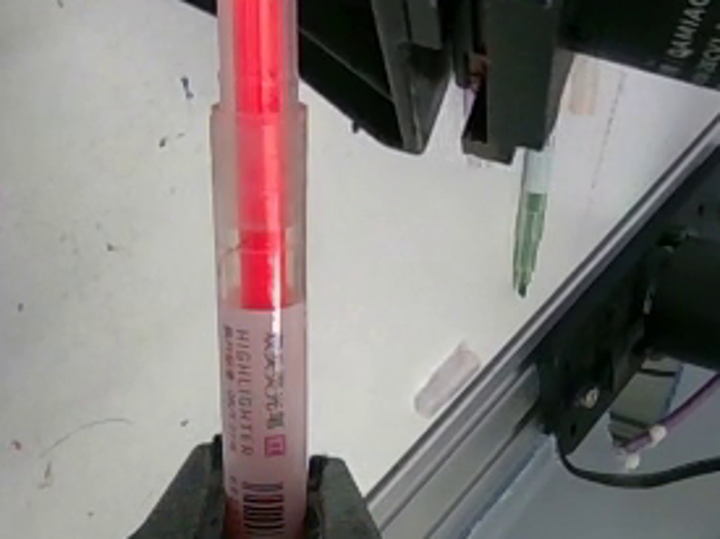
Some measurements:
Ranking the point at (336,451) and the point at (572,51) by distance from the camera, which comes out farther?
The point at (336,451).

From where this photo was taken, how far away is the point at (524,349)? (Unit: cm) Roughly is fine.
46 centimetres.

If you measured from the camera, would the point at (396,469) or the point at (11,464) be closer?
The point at (11,464).

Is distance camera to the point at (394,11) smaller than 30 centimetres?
Yes.

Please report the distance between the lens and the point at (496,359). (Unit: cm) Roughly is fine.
44 centimetres.

